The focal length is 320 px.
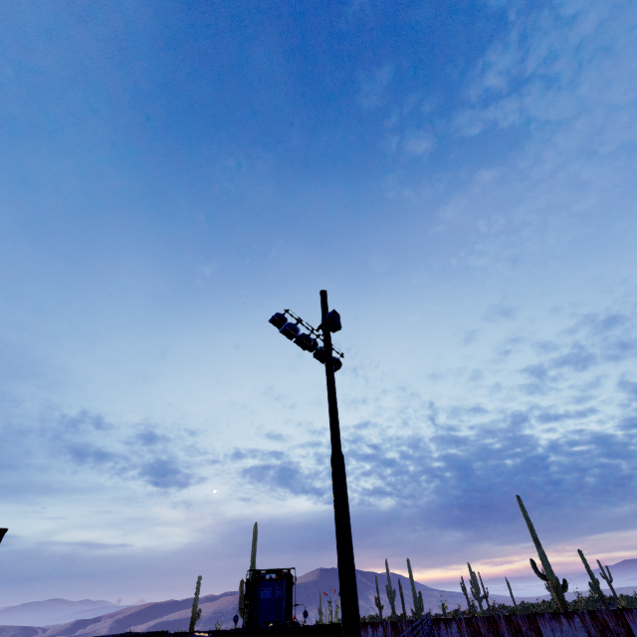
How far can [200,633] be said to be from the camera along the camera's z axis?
19.1 m

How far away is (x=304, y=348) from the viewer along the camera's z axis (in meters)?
10.0

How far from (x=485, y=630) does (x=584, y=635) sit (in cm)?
455

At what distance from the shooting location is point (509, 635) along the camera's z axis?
1641cm

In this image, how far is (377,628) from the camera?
59.0ft

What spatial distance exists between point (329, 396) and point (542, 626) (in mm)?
19257

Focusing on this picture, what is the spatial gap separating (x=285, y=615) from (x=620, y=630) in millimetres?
16481

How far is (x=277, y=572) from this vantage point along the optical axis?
12781mm

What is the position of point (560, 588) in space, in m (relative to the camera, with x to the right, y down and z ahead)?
(18.83, 21.00, 24.75)

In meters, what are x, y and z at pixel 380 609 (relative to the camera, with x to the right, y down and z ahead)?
(13.29, 62.21, 68.06)

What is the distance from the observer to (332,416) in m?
8.15

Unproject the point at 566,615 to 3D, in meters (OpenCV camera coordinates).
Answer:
(12.69, 15.19, 16.28)

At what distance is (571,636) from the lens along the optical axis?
1582 cm

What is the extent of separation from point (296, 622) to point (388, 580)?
71917 mm

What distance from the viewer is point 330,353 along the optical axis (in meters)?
9.49

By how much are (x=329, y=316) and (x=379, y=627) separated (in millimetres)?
19388

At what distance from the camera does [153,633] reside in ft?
51.5
